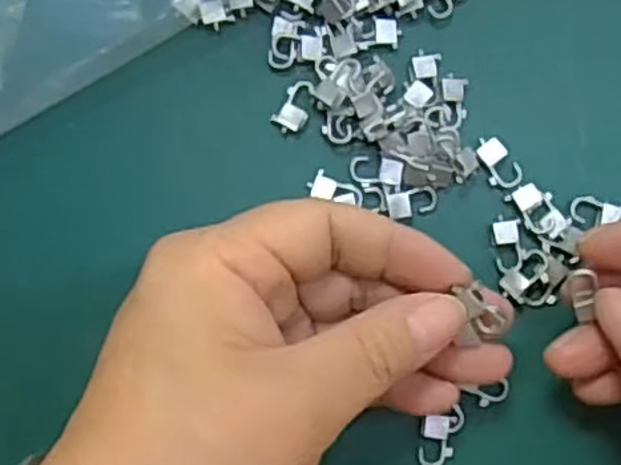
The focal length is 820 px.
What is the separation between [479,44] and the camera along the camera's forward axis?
262 mm

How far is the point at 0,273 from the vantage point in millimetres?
267

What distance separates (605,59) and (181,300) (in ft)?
0.530

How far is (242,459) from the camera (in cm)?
18.0

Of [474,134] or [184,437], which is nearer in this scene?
[184,437]

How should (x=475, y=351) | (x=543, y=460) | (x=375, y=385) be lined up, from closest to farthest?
(x=375, y=385) < (x=475, y=351) < (x=543, y=460)

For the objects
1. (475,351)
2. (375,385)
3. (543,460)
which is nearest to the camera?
(375,385)

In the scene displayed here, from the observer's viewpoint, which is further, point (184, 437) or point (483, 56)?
point (483, 56)

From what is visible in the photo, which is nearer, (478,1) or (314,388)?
(314,388)

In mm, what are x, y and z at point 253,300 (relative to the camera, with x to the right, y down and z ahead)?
(-14, 16, 196)

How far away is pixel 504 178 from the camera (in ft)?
0.841

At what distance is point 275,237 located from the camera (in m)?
0.204

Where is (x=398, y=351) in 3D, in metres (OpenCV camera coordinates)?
(0.022, 0.030, 0.204)

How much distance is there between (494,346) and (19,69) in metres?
0.167

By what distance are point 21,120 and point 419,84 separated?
0.412 feet

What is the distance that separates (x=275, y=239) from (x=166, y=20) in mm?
94

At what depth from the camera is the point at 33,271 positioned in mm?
266

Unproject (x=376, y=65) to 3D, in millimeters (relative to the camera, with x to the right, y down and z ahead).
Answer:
(21, -53, 258)

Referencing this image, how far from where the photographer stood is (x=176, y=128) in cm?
26.2

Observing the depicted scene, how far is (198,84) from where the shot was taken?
0.859ft

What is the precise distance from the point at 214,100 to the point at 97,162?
0.140 ft

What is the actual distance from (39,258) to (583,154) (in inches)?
6.96

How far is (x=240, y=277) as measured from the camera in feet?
0.645
